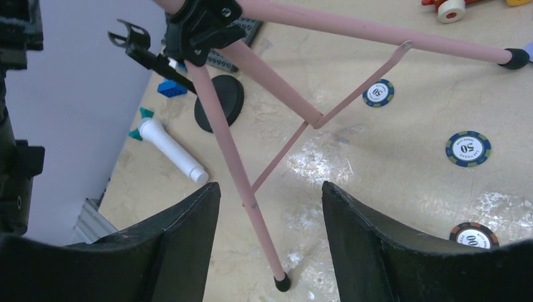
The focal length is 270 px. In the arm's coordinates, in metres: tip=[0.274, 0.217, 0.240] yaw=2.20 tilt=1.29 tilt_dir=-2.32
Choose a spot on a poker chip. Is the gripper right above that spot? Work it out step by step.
Poker chip: pixel (469, 149)
Spot straight below the gripper: (375, 242)
Error right in the image ≈ 0.115 m
Error up in the image ≈ 0.086 m
Image right, in the arm's axes = (cos(yaw), sin(yaw)) = (cos(2.20), sin(2.20)) = (-0.589, 0.808)
Image up, in the arm's axes = (-sin(yaw), cos(yaw)) = (-0.808, -0.589)
Move = error right · image right + error up · image up = 0.115 · (-0.589, 0.808) + 0.086 · (-0.808, -0.589) = (-0.137, 0.042) m
New position = tip + move = (0.274, 0.217) + (-0.137, 0.042) = (0.137, 0.259) m
Distance to move = √((-0.137)² + 0.042²) = 0.143 m
Lined up (within 0.02 m)? 0.143 ≥ 0.02, so no
